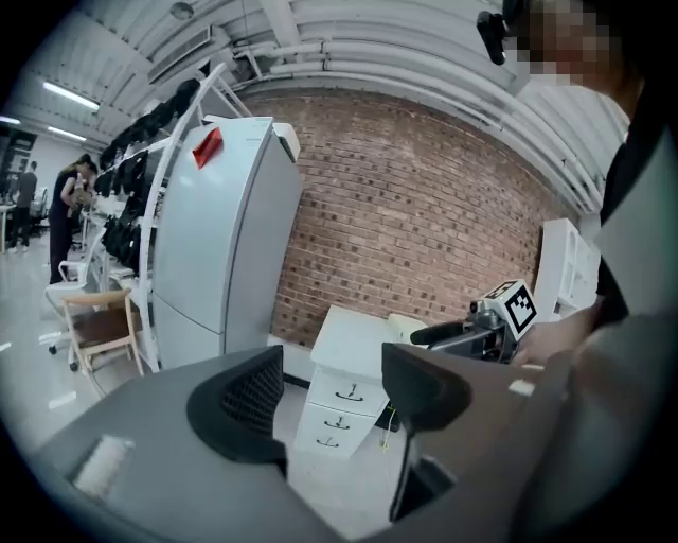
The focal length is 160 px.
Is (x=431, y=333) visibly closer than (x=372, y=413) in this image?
Yes

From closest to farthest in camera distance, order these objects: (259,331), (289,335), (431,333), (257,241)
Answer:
(431,333) → (257,241) → (259,331) → (289,335)

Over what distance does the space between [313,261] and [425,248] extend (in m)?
0.78

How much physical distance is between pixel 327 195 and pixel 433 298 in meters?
1.04

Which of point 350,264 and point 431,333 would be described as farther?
point 350,264

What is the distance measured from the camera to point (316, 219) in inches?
41.99

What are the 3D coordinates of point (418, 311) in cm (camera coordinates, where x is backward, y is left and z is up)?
(-103.5, -59.4, -31.1)

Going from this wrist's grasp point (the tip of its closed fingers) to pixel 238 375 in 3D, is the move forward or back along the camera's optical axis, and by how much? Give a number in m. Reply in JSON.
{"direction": "back", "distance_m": 0.058}

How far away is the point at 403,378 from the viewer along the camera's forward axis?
67mm

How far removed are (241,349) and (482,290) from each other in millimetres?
1676

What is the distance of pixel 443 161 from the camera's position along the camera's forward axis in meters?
0.95

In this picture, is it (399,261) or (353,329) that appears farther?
(399,261)

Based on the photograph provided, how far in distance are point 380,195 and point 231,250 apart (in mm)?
948

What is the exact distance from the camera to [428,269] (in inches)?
39.87

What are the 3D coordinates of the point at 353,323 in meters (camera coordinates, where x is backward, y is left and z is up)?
(-0.856, -0.101, -0.315)

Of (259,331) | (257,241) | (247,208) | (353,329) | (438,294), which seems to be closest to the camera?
(247,208)

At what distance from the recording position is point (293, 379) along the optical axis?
109.9 centimetres

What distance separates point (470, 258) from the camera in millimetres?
973

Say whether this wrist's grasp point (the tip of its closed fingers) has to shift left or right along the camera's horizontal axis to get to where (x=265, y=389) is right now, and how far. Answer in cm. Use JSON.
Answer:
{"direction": "left", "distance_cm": 4.5}

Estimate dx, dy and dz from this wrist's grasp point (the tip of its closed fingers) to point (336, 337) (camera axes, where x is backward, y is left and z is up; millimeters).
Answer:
(-559, 2, -256)

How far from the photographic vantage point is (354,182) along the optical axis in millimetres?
1027

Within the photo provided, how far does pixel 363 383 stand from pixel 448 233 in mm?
1072

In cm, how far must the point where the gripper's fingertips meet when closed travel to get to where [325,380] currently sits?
58.8

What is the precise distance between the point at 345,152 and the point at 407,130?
1.760 ft

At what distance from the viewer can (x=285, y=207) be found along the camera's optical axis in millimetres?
842

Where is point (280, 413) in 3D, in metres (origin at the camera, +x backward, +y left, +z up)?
(-0.823, 0.368, -0.980)

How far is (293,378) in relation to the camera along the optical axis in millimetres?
1099
